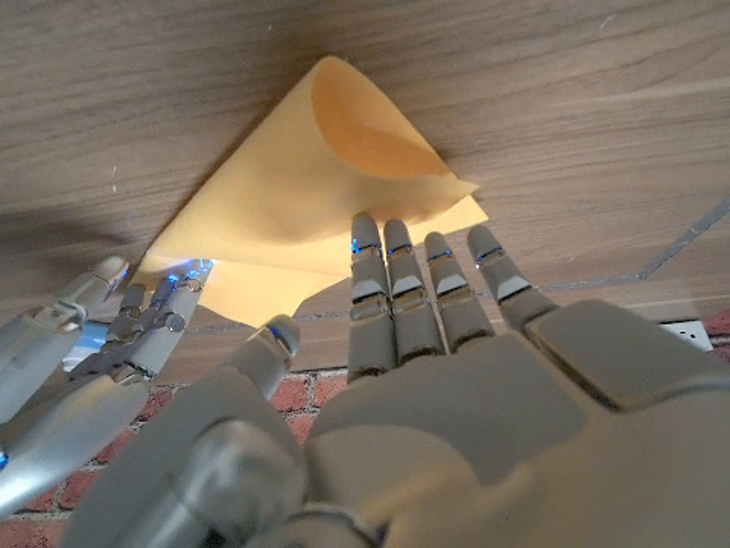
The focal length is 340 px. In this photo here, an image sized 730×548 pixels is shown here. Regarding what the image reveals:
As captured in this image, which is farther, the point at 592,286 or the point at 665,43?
the point at 592,286

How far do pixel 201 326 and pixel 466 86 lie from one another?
0.400 m

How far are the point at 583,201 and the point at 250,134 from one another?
24.0 cm

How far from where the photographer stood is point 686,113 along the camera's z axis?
189mm

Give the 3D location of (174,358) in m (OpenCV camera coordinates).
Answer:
(-0.307, 0.126, 0.557)

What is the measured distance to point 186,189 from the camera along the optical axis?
9.04 inches

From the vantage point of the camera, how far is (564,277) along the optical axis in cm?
36.6

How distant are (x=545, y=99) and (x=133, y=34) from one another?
0.198 meters

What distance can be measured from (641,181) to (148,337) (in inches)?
14.31

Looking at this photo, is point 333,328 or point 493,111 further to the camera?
point 333,328

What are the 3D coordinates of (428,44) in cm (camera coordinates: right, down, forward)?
(2.9, -9.6, 15.6)

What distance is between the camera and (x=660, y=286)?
400mm

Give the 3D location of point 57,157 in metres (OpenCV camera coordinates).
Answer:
(-0.177, -0.061, 0.205)

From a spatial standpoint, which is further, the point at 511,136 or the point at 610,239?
the point at 610,239

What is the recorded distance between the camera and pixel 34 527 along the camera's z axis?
63.8 cm

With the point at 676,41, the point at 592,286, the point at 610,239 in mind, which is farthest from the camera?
the point at 592,286

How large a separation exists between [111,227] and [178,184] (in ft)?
0.259

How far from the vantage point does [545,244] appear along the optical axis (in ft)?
1.001

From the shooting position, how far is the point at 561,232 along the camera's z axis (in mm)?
289

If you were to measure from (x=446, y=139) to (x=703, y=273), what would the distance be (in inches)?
15.15

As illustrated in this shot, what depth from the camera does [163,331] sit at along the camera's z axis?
24.6cm

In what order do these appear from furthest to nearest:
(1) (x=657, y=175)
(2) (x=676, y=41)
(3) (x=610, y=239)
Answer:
(3) (x=610, y=239) > (1) (x=657, y=175) > (2) (x=676, y=41)

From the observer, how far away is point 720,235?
0.993 feet
